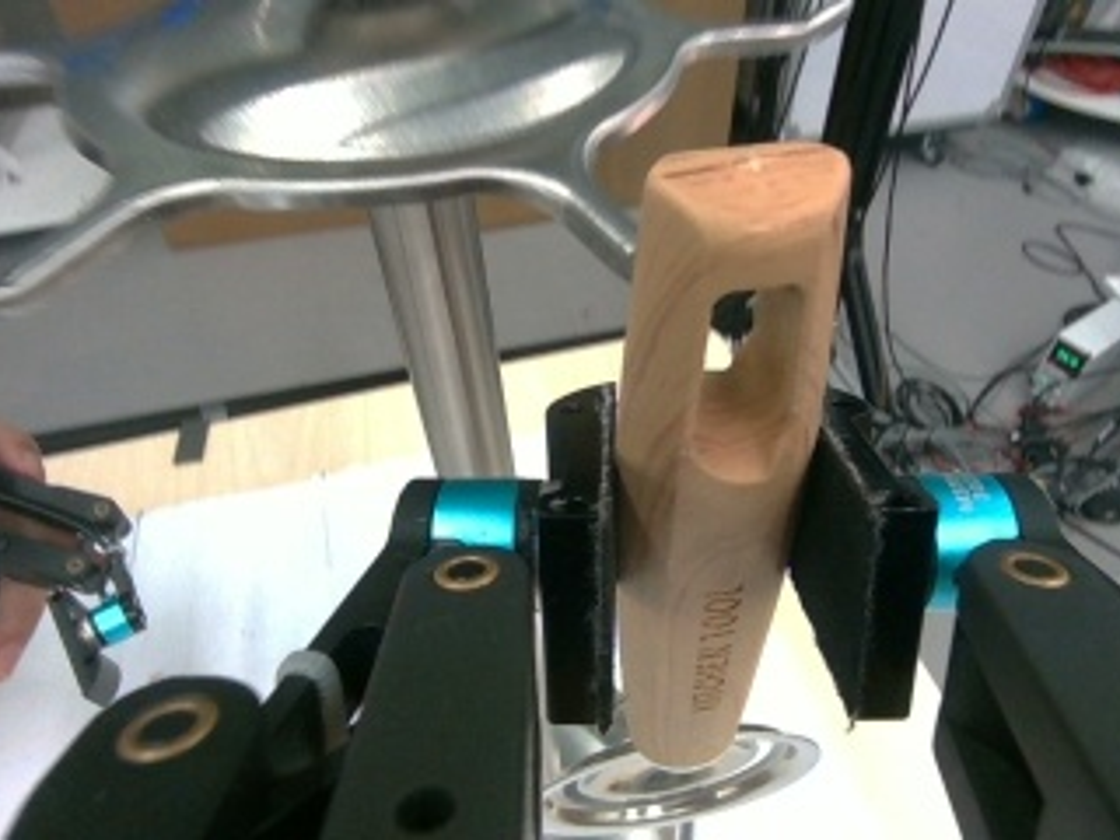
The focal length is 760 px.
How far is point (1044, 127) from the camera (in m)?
2.37
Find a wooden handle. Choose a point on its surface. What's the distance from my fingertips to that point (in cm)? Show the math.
Where the fingertips would meet: at (682, 463), depth ≈ 11.2 cm
Wooden handle: at (743, 204), depth ≈ 7.2 cm
Forward = object depth - fingertip depth = 7.2 - 11.2 = -4.0 cm
Right of the fingertips ≈ 0.3 cm
Down from the fingertips ≈ -2.7 cm
Distance = sqrt(forward^2 + right^2 + down^2) = sqrt((-4.0)^2 + 0.3^2 + (-2.7)^2) = 4.8 cm
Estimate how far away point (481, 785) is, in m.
0.05
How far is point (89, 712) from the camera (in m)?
0.43
